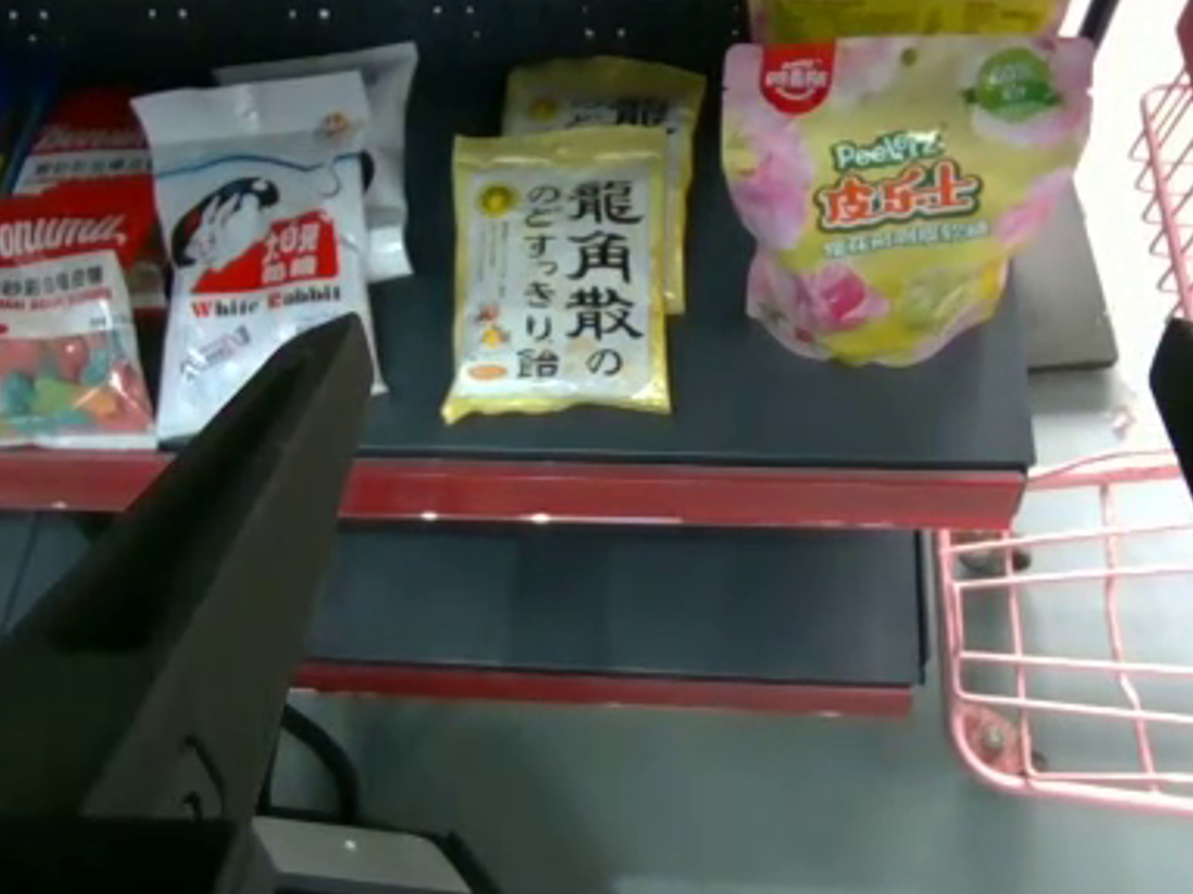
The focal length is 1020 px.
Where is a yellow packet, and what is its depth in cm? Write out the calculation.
Position in the image: (562, 194)
Endpoints: (456, 274), (661, 274)
Apparent size = 661 − 456 = 205 px
Real size ≈ 12.2 cm
Depth = focal length × real size / apparent size = 1020 × 12.2 / 205 = 60.7 cm
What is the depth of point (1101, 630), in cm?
99.9
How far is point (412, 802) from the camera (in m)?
0.99
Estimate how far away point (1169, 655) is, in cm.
98.8
